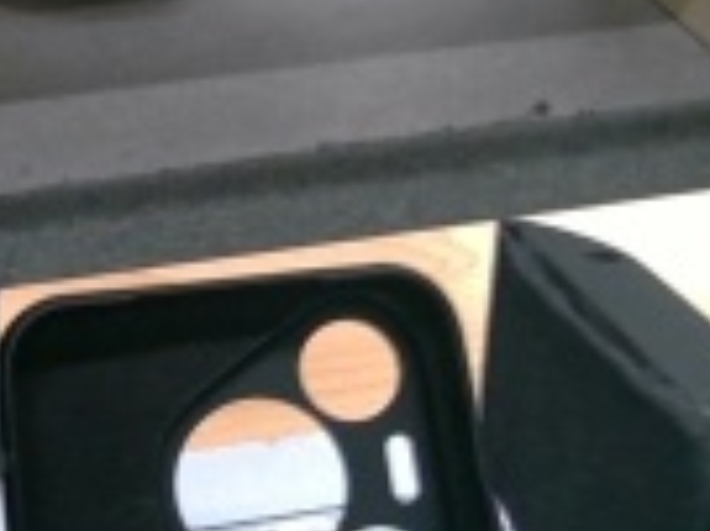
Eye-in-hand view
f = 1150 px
Is it more than 3.1 meters from the camera to the spot at pixel (696, 39)? Write 1 for yes and 0 for no. 0
Is it more than 2 meters from the camera to the spot at pixel (60, 218)? Write 1 for yes and 0 for no. 0
Is it more than 2 meters from the camera to the spot at pixel (702, 107)? Write 1 for yes and 0 for no. 0
